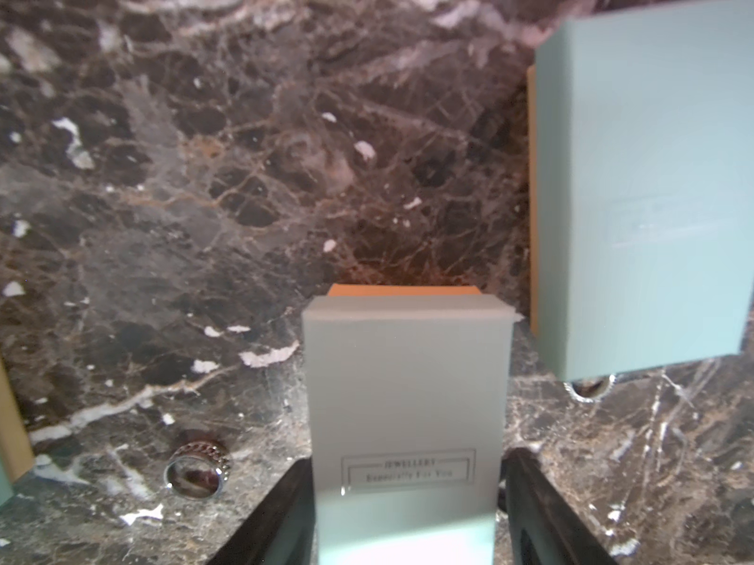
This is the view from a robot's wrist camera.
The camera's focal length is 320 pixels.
<question>Left of the end effector or right of it, where's the marble located at x=216, y=157?</question>
<answer>That's left.</answer>
<question>Camera frame question: should the TCP go up or down to point at the marble located at x=216, y=157?</question>
<answer>Head up to aim at the marble located at x=216, y=157.</answer>
<question>How far from the camera would you say the marble located at x=216, y=157 is? In centimetres, please.</question>
<answer>Close to 9.1 centimeters.</answer>
